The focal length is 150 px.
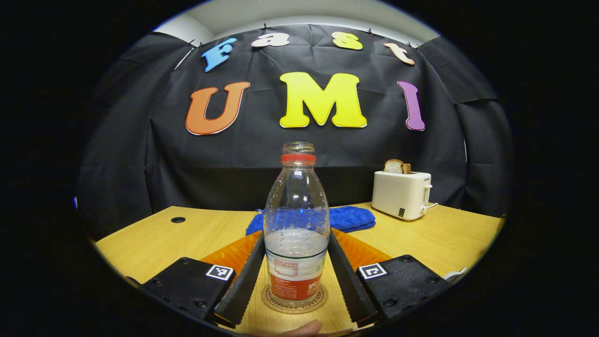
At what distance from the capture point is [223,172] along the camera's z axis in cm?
49.6

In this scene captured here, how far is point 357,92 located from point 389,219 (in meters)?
0.573

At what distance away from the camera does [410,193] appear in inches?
13.47

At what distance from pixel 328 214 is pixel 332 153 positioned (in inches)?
16.90

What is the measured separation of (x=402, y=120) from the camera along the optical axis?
1.659 ft

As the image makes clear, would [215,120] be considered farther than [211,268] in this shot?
Yes

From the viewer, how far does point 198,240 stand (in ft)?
0.845

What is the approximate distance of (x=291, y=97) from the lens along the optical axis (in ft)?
1.669

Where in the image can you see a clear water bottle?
(296,206)

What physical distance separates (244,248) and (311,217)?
0.219 ft

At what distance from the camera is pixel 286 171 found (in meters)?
0.120

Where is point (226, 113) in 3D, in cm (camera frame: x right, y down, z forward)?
(-28.4, -25.3, 49.7)

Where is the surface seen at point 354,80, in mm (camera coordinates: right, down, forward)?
(249, -461, 517)

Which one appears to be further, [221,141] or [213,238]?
[221,141]

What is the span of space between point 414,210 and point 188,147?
849 mm

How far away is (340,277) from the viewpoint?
77 mm

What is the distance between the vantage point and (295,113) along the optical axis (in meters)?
0.511

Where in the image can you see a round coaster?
(295, 309)
